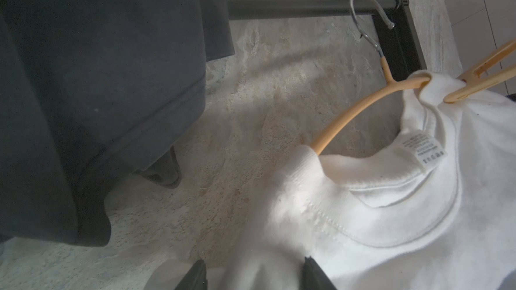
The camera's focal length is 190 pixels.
end effector approach offset of the white t-shirt near (417, 234) - 2.3 cm.
lateral gap from the jaws to the white t-shirt near (417, 234) - Right by 9.9 cm.
